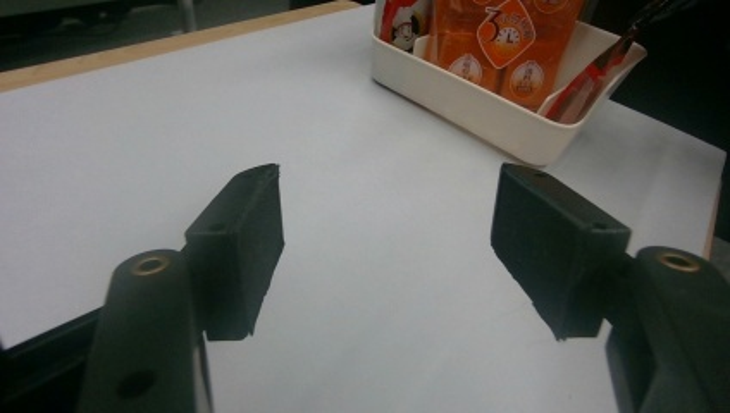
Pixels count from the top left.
1. Which is the far one, the spot at pixel (555,116) or the spot at pixel (238,343)?
The spot at pixel (555,116)
2. Depth estimate for the spot at pixel (210,57), please.
40.0cm
3. Going by depth from the camera, is the spot at pixel (245,283) the nearer one relative to the spot at pixel (68,257)? Write 1 for yes and 0 for no.
1
4. The spot at pixel (524,372) or the spot at pixel (43,33), farther from camera?
The spot at pixel (43,33)
